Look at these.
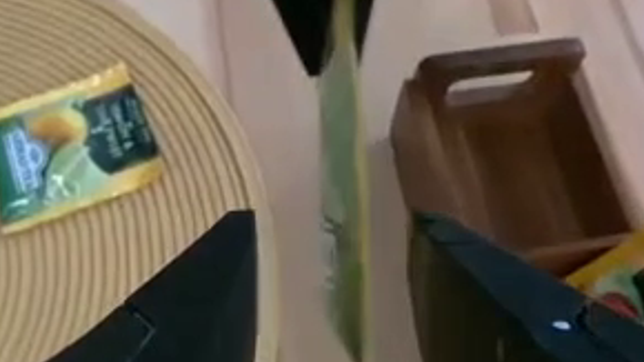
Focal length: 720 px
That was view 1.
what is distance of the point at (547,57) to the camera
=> 305 millimeters
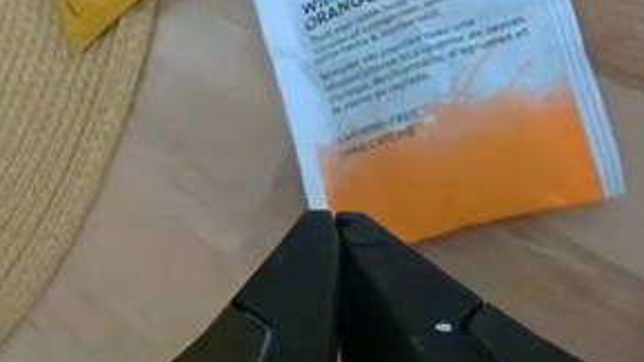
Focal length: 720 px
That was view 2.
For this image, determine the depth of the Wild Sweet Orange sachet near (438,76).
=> 153 millimeters
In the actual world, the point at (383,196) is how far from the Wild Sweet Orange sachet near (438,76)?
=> 28 millimeters
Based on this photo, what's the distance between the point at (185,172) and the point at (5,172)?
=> 64 millimeters
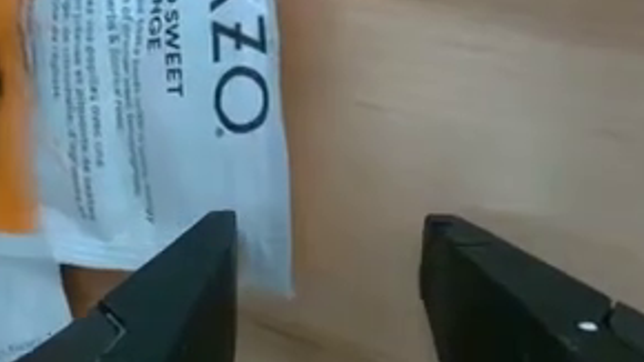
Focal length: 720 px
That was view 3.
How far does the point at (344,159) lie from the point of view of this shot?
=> 116 millimeters
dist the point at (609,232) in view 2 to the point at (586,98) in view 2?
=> 26 millimeters
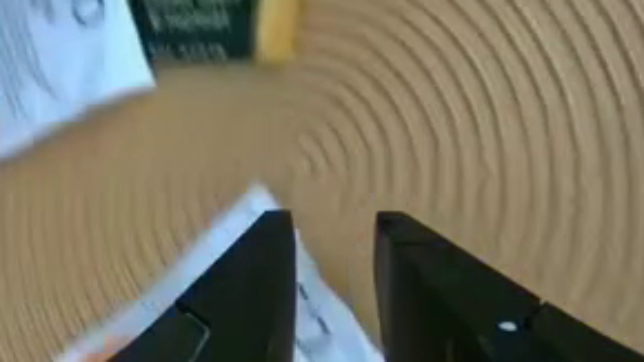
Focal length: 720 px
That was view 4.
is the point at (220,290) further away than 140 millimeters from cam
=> no
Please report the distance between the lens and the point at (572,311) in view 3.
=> 78 millimeters
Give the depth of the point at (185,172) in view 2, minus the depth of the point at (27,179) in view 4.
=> -35 millimeters
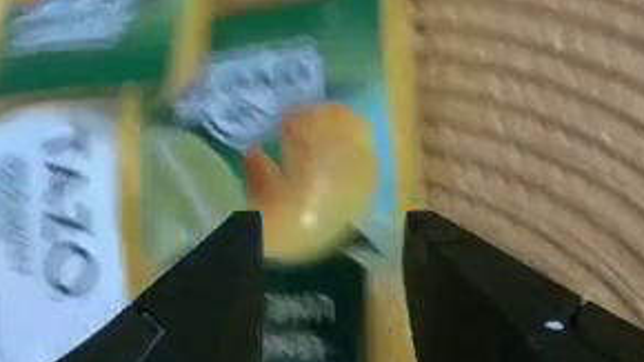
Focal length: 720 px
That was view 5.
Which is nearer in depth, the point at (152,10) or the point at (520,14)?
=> the point at (520,14)
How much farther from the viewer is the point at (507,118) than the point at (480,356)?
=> 36 millimeters
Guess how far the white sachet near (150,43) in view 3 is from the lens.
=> 122 millimeters
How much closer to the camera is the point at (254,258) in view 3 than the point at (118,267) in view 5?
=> 22 millimeters
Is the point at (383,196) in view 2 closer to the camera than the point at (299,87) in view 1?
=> yes
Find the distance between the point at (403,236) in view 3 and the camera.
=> 113 millimeters
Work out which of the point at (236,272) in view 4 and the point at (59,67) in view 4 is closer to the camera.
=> the point at (236,272) in view 4
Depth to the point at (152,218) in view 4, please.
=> 203 millimeters
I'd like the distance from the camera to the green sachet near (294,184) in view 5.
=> 131 millimeters
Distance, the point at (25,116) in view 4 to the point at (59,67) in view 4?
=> 18 millimeters
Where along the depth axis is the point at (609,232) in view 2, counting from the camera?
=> 142 millimeters
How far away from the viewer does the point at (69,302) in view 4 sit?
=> 210 millimeters
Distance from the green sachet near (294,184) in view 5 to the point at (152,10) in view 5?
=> 50 millimeters
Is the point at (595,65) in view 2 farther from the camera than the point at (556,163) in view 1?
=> no
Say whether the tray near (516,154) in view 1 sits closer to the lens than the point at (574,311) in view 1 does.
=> no
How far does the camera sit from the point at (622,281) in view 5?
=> 109 millimeters
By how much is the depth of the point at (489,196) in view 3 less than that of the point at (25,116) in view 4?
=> 105 millimeters
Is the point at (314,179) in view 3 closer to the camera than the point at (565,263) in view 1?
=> yes
